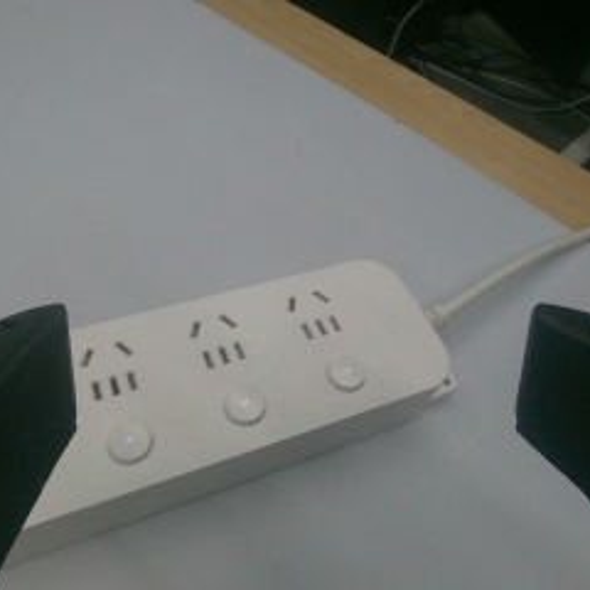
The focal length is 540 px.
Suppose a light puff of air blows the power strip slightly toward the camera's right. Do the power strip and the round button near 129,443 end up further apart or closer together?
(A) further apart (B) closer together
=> A
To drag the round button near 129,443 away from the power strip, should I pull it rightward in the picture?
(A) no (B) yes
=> A
